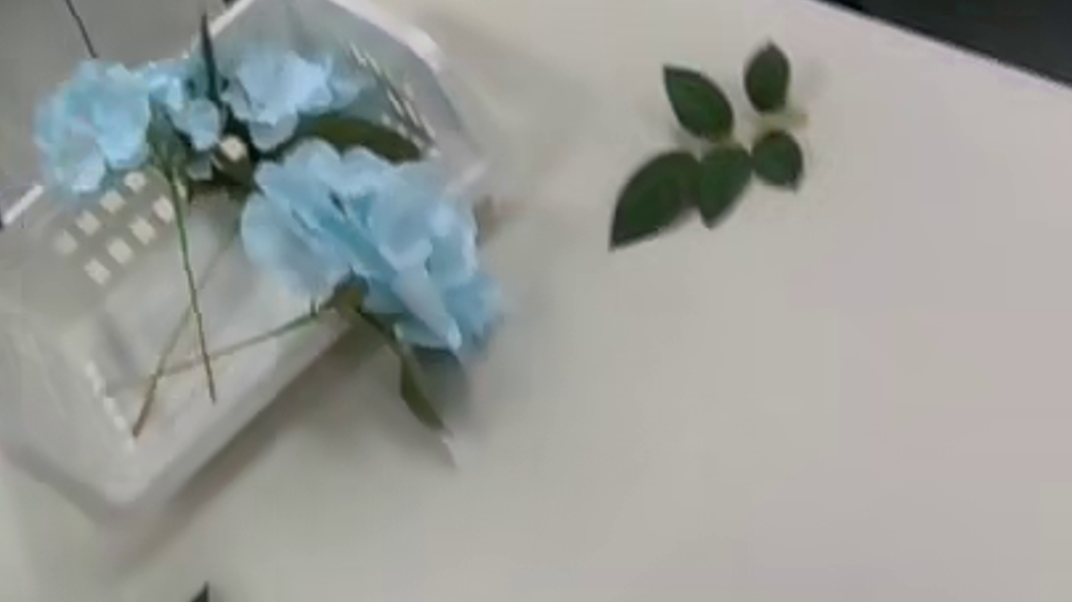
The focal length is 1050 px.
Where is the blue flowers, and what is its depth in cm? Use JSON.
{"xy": [354, 234], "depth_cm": 60.0}
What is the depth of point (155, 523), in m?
0.693
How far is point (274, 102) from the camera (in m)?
0.714
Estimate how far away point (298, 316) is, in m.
0.739
